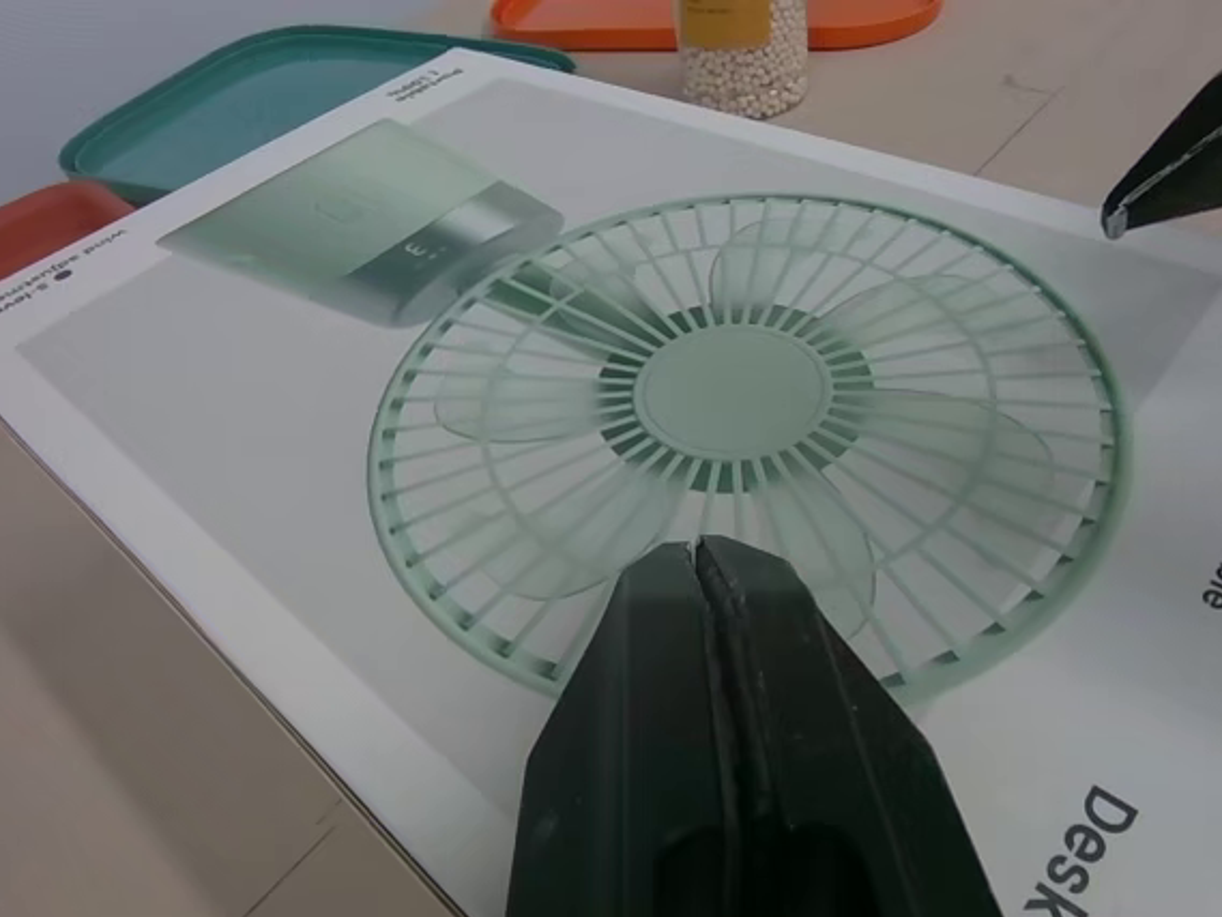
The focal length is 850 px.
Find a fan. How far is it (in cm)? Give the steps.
Position in the image: (821, 381)
Opposite edges: (369, 446), (1123, 437)
Span in pixels = √((1123 - 369)² + (446 - 437)²) = 754 px
Actual span ≈ 11.2 cm
Depth = focal length · actual span / span in pixels = 850 · 11.2 / 754 = 12.6 cm
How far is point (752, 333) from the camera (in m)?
0.139
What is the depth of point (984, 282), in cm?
14.1
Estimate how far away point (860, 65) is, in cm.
39.9
